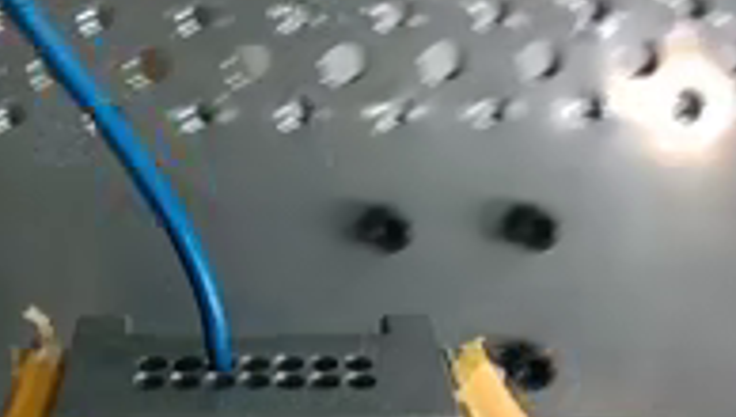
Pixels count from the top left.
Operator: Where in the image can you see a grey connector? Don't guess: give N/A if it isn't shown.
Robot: x=244, y=399
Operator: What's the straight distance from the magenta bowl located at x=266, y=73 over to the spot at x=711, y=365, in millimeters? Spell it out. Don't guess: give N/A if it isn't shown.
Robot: N/A
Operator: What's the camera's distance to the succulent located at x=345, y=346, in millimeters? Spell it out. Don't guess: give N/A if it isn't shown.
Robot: N/A
